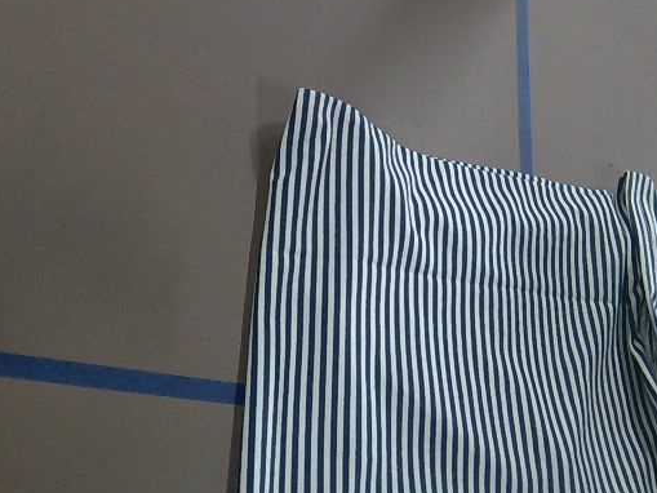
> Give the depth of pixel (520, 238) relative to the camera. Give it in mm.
368 millimeters.
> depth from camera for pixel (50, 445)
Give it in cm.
25.1 centimeters.
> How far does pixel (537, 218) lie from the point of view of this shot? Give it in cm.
37.6 centimeters.
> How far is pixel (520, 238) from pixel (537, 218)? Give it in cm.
1.9 centimeters.
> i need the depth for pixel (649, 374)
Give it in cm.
36.2 centimeters.
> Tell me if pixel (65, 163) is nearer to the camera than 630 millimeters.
Yes.
